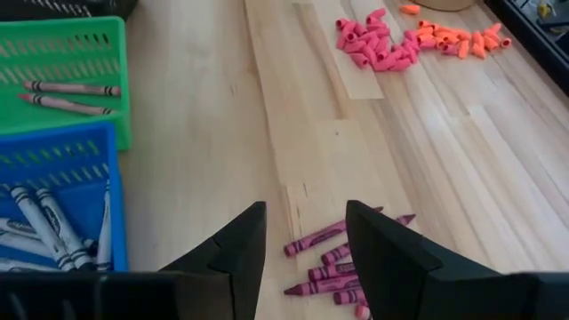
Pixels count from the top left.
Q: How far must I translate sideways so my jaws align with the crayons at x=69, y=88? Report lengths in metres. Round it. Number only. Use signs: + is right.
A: -0.21
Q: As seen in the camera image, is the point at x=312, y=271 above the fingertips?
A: no
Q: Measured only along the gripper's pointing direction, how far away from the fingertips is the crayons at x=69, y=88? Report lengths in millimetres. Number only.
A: 172
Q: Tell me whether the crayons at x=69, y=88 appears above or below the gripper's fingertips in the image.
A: above
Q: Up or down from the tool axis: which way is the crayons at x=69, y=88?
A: up
